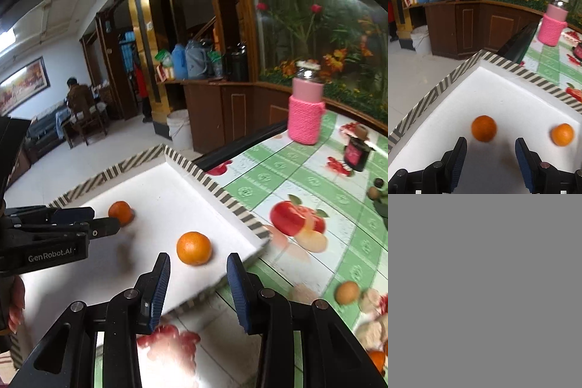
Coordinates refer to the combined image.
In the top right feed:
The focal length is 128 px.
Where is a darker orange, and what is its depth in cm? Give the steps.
Position in the image: (484, 128)
Opposite edges: (472, 122), (495, 135)
Span in the image = sqrt((495 - 472)**2 + (135 - 122)**2) = 26 px
Physical span ~ 3.1 cm
Depth = focal length * physical span / span in the image = 128 * 3.1 / 26 = 15.3 cm
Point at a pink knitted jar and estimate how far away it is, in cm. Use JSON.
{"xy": [553, 28], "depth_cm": 30.6}
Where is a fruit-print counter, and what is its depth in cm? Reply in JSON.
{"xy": [560, 62], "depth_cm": 31.4}
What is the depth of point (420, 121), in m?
0.15
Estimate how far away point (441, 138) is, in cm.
14.8
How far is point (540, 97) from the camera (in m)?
0.21
